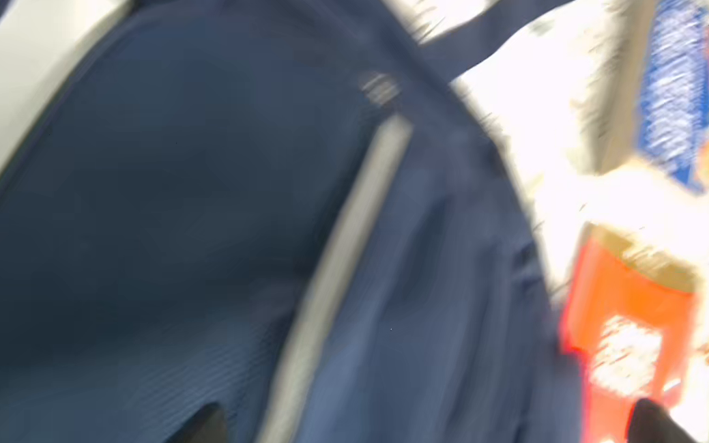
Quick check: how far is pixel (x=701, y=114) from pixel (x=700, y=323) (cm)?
Somewhere around 12 centimeters.
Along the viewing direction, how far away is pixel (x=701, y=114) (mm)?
Its depth is about 234 millimeters.
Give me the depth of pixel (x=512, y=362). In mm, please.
Around 200 millimeters.
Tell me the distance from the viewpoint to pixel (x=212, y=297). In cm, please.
18 centimeters, roughly.
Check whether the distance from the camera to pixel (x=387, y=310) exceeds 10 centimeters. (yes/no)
Yes
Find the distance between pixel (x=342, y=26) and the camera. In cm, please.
Pixel (x=342, y=26) sits about 20 centimeters away.
